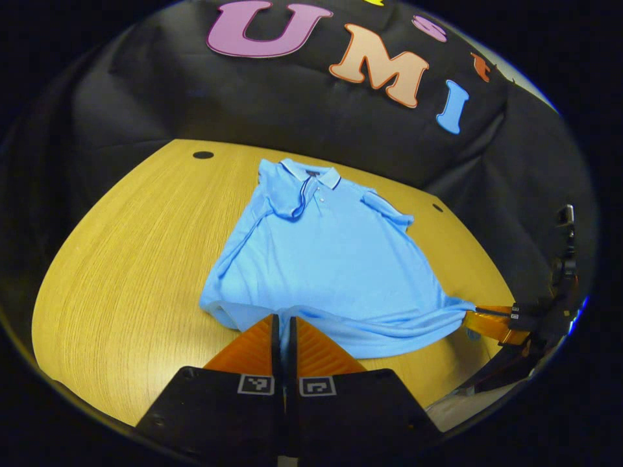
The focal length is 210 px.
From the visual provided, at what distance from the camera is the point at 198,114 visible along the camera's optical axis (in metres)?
0.420

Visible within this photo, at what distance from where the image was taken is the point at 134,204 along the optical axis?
234 mm

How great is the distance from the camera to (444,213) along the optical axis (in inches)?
24.67

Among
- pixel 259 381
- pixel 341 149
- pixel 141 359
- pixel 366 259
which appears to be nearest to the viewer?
pixel 259 381

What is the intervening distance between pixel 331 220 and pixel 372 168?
1.327 ft

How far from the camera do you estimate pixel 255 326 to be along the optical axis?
122 mm

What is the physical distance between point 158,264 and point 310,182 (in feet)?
1.060

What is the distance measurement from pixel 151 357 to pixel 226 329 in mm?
81

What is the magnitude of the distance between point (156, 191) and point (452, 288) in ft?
1.855

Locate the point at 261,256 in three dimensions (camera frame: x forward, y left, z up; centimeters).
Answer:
(23.9, 5.8, -3.1)

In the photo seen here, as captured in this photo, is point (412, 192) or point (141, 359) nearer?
point (141, 359)

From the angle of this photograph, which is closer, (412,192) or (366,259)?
(366,259)

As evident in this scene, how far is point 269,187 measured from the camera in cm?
36.2

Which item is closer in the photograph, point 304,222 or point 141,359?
point 141,359

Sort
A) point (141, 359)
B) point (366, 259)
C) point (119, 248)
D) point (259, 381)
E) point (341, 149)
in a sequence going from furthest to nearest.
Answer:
point (341, 149), point (366, 259), point (119, 248), point (141, 359), point (259, 381)

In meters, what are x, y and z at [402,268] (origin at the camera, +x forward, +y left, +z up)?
(0.306, -0.147, -0.061)

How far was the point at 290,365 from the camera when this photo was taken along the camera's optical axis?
84 mm

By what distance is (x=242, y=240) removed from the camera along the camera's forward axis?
9.68 inches

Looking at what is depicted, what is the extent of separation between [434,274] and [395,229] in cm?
12.5

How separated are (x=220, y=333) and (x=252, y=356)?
0.291 ft

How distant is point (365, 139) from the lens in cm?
57.5

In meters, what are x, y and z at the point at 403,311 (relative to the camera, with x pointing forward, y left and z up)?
(0.237, -0.123, -0.113)

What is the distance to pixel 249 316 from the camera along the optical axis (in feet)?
0.493
